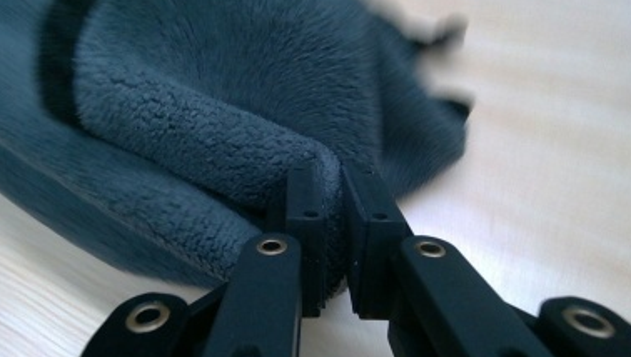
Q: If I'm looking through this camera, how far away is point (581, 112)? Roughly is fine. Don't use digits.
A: Eighteen centimetres.
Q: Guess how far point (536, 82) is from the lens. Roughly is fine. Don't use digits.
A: Nineteen centimetres.
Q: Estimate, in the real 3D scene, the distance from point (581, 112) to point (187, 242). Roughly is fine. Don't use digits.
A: Nineteen centimetres.
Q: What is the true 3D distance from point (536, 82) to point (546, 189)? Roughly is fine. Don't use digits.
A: Six centimetres.
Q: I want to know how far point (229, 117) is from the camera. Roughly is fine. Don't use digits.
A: Ten centimetres.
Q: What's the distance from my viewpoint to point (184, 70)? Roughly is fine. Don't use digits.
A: Twelve centimetres.
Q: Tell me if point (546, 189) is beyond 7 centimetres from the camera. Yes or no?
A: Yes.
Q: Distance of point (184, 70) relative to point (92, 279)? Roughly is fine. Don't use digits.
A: Eight centimetres.
